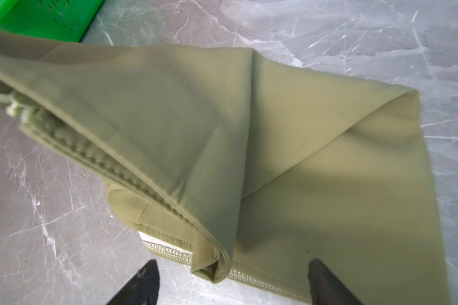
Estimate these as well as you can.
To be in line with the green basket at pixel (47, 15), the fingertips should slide 27.4 centimetres left.
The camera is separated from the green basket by 28.9 centimetres.
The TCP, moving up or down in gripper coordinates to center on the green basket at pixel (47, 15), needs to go 13.7 centimetres up.
